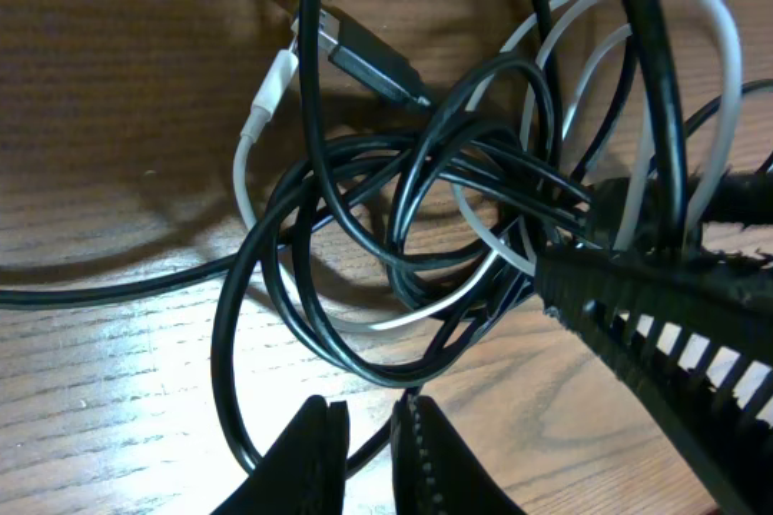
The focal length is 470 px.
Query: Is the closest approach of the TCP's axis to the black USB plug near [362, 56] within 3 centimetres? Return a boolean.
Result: False
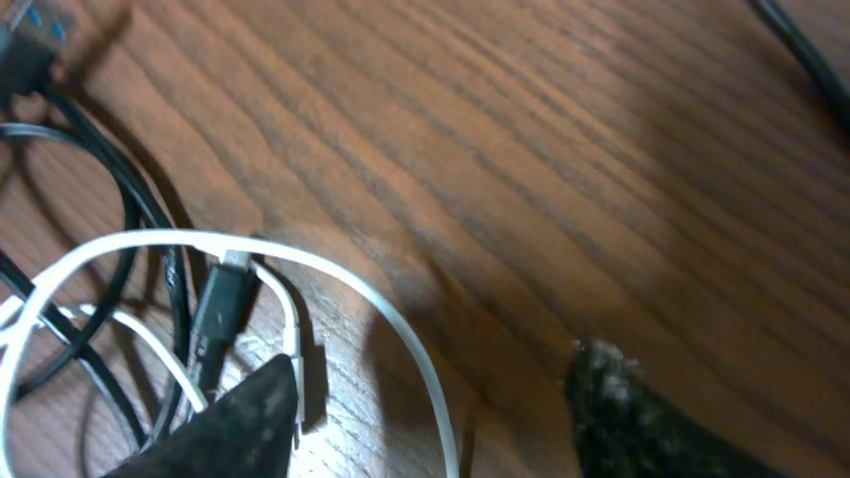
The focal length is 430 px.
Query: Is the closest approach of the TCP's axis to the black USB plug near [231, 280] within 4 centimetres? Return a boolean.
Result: False
